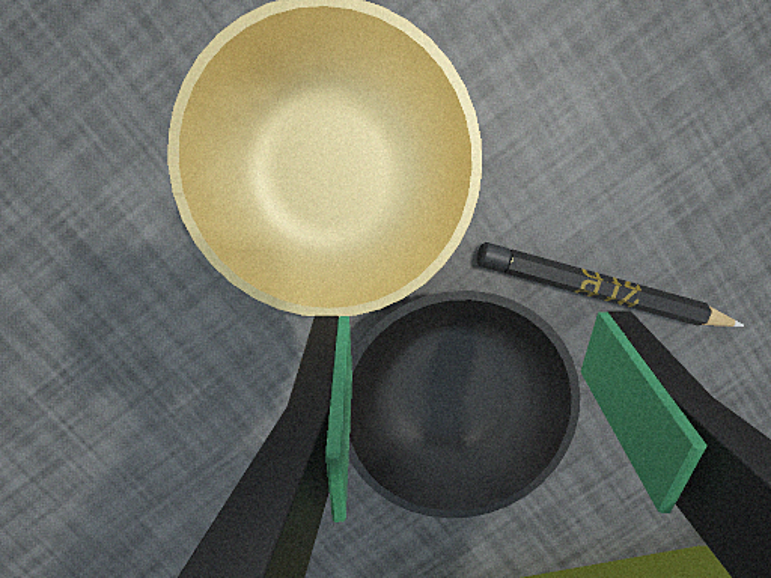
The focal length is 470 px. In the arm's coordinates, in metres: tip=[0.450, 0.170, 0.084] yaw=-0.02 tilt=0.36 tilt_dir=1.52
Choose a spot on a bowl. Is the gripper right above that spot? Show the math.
Bowl: at (461, 404)
Spot straight below the gripper: (438, 298)
Gap right in the picture ≈ 0.012 m
Gap up in the picture ≈ -0.045 m
Picture right, in the arm's axes = (cos(yaw), sin(yaw)) = (cos(-0.02), sin(-0.02)) = (1.000, -0.020)
Picture up, in the arm's axes = (-sin(yaw), cos(yaw)) = (0.020, 1.000)
Move = gap right · picture right + gap up · picture up = 0.012 · (1.000, -0.020) + (-0.045) · (0.020, 1.000) = (0.011, -0.045) m
Goal = tip + move = (0.450, 0.170) + (0.011, -0.045) = (0.461, 0.125) m
Distance to move = √(0.011² + (-0.045)²) = 0.046 m
Lined up (within 0.02 m)? 0.046 ≥ 0.02, so no
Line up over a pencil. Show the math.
Pencil: at (600, 286)
Spot straight below the gripper: (438, 298)
Gap right in the picture ≈ 0.059 m
Gap up in the picture ≈ -0.001 m
Picture right, in the arm's axes = (cos(yaw), sin(yaw)) = (cos(-0.02), sin(-0.02)) = (1.000, -0.020)
Picture up, in the arm's axes = (-sin(yaw), cos(yaw)) = (0.020, 1.000)
Move = gap right · picture right + gap up · picture up = 0.059 · (1.000, -0.020) + (-0.001) · (0.020, 1.000) = (0.059, -0.002) m
Goal = tip + move = (0.450, 0.170) + (0.059, -0.002) = (0.509, 0.168) m
Distance to move = √(0.059² + (-0.002)²) = 0.059 m
Lined up before moving (within 0.02 m)? 0.059 ≥ 0.02, so no
